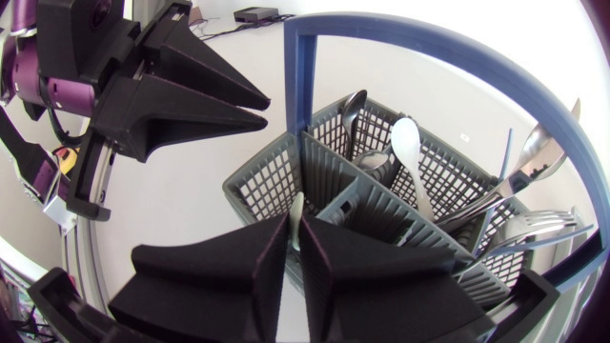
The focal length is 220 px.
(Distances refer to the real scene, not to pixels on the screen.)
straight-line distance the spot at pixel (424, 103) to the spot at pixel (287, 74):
36.7 centimeters
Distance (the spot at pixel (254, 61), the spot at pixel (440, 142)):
51.7 centimeters
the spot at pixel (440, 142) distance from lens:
14.9 centimeters
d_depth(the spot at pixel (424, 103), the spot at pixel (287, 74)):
24.7 centimeters
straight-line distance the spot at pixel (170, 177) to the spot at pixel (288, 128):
24.5 centimeters
